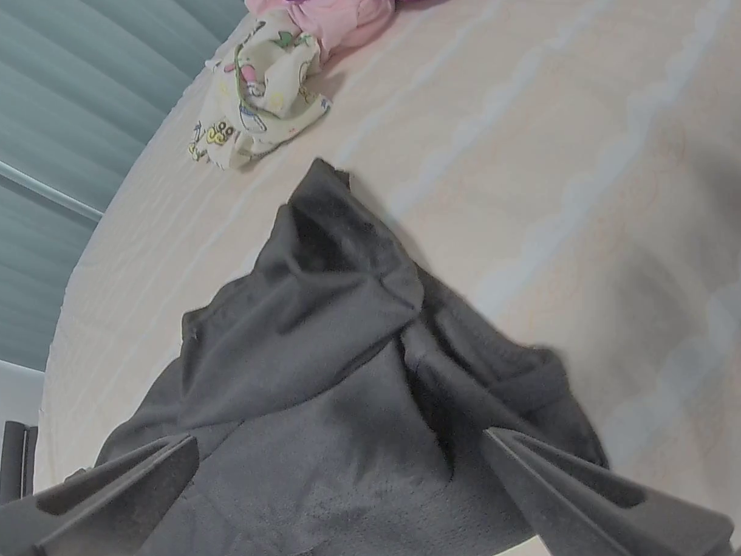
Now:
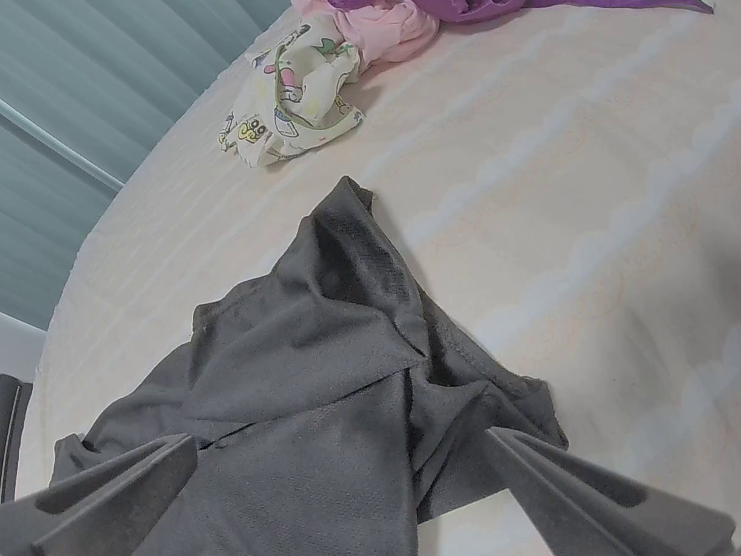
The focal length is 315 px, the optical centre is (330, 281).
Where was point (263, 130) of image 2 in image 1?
[231, 130]
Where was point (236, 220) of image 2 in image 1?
[215, 225]
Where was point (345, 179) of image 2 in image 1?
[318, 161]
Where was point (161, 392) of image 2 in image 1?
[159, 411]
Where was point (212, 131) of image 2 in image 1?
[183, 144]
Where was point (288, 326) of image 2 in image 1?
[278, 317]
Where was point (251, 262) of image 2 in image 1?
[234, 263]
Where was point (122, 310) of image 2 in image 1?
[114, 336]
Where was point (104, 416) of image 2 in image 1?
[108, 445]
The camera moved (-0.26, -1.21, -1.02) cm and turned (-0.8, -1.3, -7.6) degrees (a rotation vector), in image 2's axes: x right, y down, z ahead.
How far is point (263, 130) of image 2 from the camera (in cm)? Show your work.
Match in image 1: (231, 130)
Lens distortion: too large to triangulate
Depth by eye ≈ 30.5 cm
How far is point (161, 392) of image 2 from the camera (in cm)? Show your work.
Match in image 1: (159, 411)
Lens distortion: too large to triangulate
Depth by eye ≈ 26.6 cm
